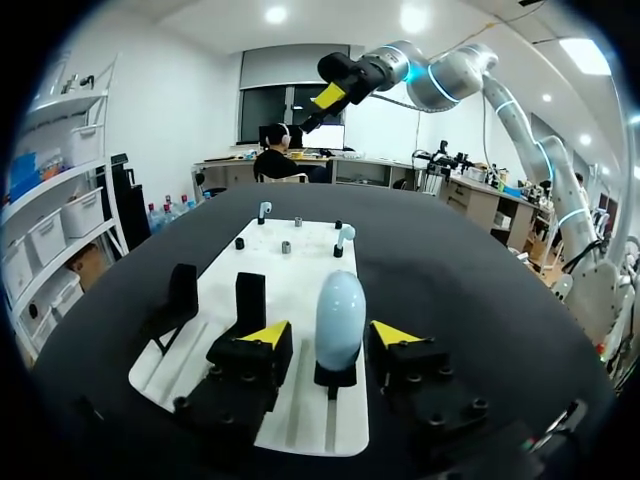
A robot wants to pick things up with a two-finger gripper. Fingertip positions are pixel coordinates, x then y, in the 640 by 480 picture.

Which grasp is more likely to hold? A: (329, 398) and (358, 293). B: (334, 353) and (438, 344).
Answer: A

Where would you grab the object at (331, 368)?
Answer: [[293, 337], [380, 341]]

